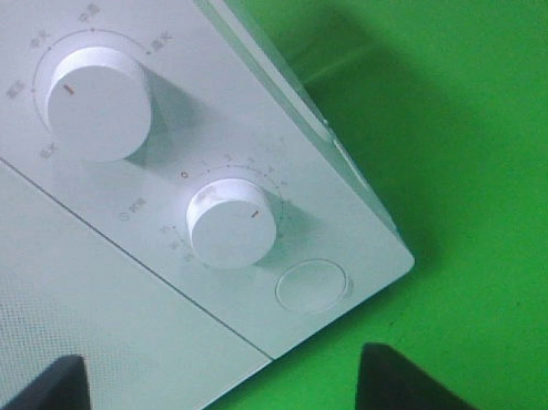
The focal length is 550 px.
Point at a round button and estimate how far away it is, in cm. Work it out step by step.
Pixel: (310, 285)
Edge pixels: (283, 306), (341, 267)
Span in pixels = sqrt((341 - 283)**2 + (306 - 267)**2) = 70 px
Real span ~ 3.5 cm
Distance = focal length * real span / span in pixels = 550 * 3.5 / 70 = 27.5 cm
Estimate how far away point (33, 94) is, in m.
0.203
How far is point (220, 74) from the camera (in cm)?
20.6
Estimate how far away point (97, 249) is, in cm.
24.5
